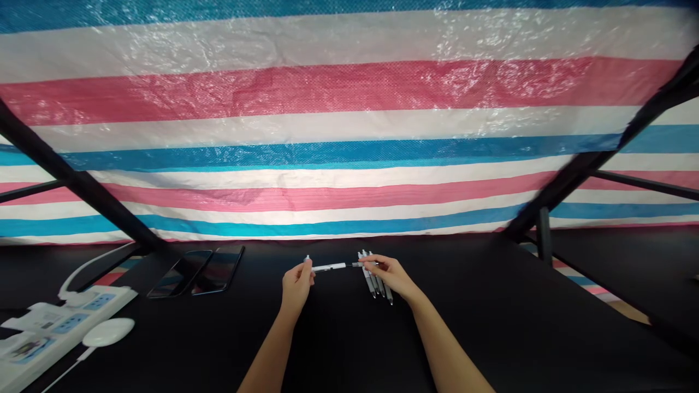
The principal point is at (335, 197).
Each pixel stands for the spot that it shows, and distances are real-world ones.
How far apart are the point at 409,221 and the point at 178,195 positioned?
1.836 feet

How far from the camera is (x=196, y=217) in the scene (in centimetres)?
43.8

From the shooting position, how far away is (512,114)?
282mm

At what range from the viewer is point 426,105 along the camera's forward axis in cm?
26.6

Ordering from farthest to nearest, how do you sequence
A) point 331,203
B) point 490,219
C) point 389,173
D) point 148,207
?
point 490,219, point 148,207, point 331,203, point 389,173

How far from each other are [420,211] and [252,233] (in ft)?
1.497

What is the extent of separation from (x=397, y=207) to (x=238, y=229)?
427 mm

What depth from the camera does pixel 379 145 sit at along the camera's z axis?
302 millimetres

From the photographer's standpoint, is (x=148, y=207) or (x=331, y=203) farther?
(x=148, y=207)

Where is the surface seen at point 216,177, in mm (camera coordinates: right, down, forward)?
(-259, -58, 374)

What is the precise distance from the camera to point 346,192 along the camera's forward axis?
37.9 cm

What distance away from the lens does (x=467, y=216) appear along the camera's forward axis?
0.487m

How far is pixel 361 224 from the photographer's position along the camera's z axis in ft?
1.515

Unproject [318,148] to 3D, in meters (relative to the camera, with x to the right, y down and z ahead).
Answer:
(-0.030, -0.114, 0.303)

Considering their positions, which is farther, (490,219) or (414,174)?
(490,219)

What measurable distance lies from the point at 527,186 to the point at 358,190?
18.21 inches

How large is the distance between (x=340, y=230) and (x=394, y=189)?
0.211m

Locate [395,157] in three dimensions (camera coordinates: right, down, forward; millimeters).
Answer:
(111, -98, 320)

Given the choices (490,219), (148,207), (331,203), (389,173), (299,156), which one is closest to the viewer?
(299,156)

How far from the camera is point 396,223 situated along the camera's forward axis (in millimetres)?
464

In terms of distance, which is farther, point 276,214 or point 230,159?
point 276,214

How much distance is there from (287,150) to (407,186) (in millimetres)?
265

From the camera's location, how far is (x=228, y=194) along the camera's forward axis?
1.278 ft
